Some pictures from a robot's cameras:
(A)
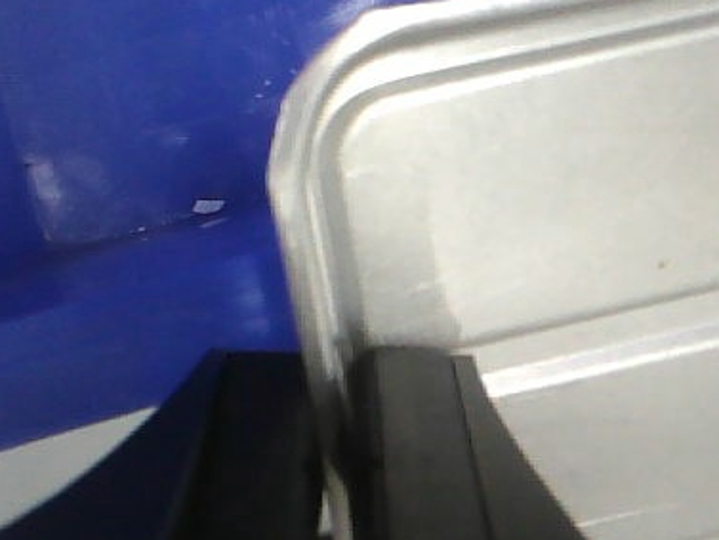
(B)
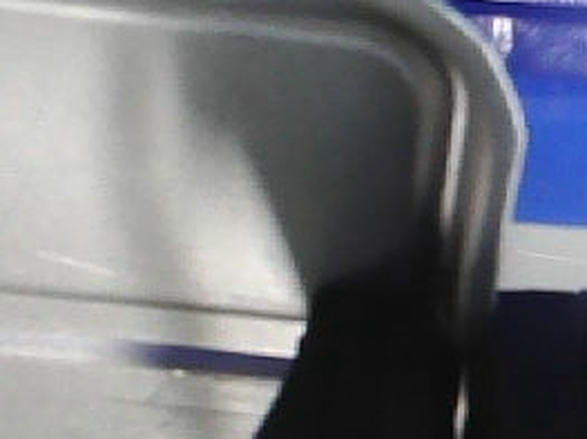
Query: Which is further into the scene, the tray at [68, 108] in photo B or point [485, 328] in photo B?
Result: The tray at [68, 108] in photo B
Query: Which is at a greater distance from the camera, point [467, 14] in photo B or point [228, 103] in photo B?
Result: Point [467, 14] in photo B
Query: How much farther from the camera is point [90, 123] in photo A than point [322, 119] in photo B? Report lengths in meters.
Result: 0.170 metres
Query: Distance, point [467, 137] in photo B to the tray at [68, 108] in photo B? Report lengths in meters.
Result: ~0.048 metres
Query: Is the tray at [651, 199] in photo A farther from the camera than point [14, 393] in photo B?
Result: Nope
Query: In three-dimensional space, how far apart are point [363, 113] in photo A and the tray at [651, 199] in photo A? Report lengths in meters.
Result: ~0.041 metres
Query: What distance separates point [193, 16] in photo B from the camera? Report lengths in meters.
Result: ~0.125 metres
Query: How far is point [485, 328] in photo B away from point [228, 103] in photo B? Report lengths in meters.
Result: ~0.042 metres
